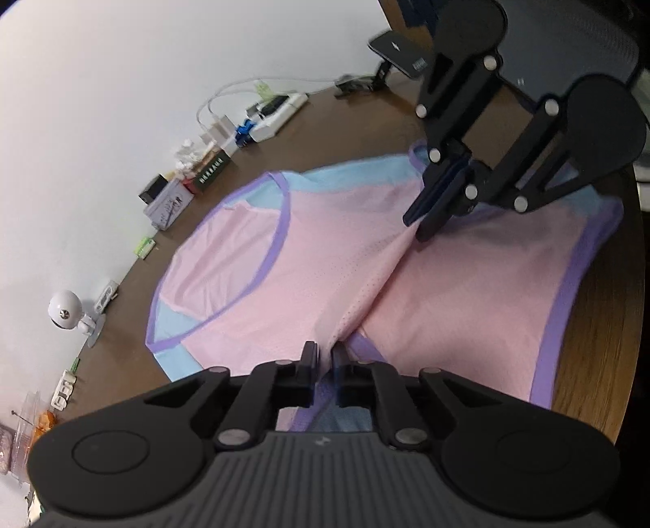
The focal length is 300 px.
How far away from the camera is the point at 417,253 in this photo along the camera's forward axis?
19.6cm

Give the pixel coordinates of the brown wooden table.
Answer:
(601,325)

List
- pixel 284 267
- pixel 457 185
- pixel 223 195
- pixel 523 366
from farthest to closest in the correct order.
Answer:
pixel 223 195, pixel 284 267, pixel 457 185, pixel 523 366

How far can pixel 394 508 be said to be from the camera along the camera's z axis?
0.04m

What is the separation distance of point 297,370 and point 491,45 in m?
0.18

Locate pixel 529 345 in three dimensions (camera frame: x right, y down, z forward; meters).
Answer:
(0.103, 0.036, 0.125)

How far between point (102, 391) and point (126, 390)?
10.6 centimetres

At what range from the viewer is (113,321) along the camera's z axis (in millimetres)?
478

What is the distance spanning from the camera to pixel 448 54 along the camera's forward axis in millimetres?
124

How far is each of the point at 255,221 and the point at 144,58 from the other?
1.874 ft

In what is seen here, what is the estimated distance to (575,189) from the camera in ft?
0.31

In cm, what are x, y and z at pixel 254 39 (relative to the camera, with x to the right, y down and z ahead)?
(-19.4, -64.5, 63.5)

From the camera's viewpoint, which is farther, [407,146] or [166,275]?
[166,275]

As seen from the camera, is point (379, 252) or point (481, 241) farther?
point (379, 252)

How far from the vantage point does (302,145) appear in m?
0.44

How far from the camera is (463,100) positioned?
0.420 feet

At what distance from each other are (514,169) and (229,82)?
763 millimetres

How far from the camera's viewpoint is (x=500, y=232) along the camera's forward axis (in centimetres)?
17.0
